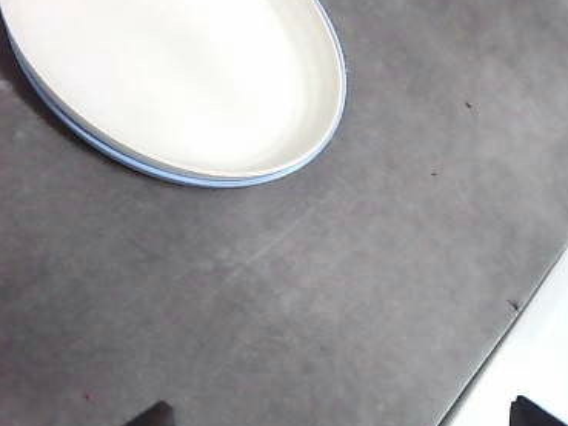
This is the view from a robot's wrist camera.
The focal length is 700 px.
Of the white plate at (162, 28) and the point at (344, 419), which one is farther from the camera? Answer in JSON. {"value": "white plate at (162, 28)"}
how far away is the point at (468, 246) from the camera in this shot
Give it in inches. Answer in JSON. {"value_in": 18.5}
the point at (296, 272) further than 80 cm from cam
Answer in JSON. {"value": false}
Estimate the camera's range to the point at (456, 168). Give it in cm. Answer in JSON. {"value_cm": 49.7}
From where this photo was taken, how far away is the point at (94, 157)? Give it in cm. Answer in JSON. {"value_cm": 39.0}
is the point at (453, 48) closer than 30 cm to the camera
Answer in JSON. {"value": false}
